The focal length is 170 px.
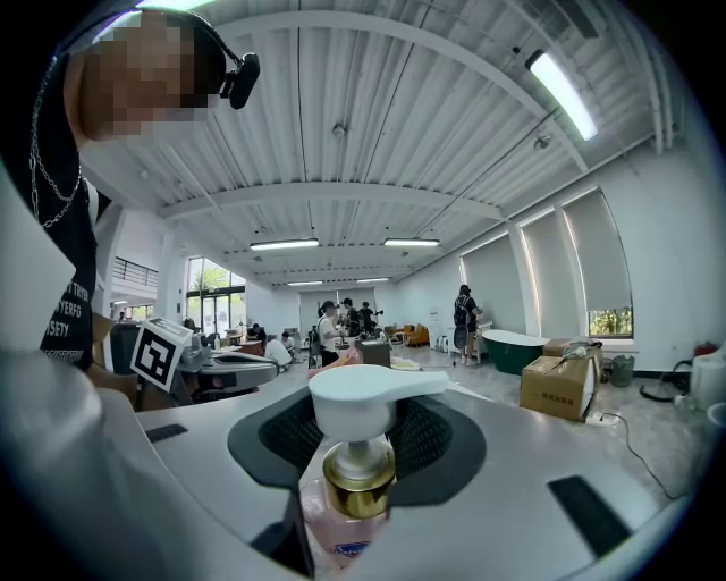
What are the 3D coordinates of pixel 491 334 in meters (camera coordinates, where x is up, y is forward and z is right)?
(-0.832, 2.791, 2.502)

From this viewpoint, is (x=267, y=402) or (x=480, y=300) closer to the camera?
(x=267, y=402)

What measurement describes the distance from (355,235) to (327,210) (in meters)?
1.061

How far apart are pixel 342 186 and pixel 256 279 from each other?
3.880 meters

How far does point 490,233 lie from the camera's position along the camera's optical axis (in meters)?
3.206

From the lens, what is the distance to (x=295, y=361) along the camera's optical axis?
480.5 cm

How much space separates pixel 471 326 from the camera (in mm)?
3099

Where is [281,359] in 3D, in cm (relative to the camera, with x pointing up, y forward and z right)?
(-166.6, 379.7, -197.3)

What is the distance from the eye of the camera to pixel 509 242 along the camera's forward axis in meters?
2.798

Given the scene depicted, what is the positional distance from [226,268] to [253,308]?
1.704 metres

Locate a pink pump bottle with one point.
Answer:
(354,499)

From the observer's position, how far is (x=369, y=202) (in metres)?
2.430

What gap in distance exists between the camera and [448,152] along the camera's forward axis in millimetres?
1514

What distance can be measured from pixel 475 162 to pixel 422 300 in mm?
4584

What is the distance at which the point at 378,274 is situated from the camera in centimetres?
513.8

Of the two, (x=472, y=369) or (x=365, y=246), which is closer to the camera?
(x=472, y=369)

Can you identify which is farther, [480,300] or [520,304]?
[480,300]

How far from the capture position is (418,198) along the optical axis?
219.2 cm
